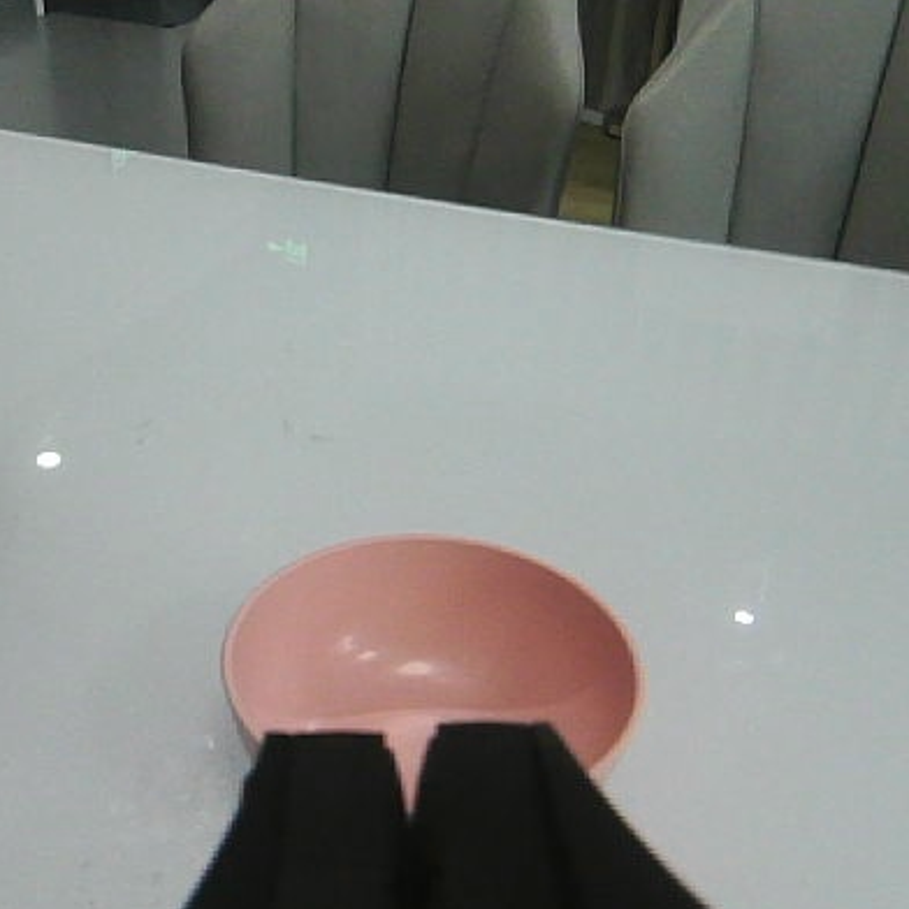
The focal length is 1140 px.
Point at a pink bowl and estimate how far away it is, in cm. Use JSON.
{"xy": [397, 636], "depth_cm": 41.5}
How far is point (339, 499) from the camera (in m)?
0.550
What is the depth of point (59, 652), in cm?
44.9
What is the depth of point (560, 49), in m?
1.226
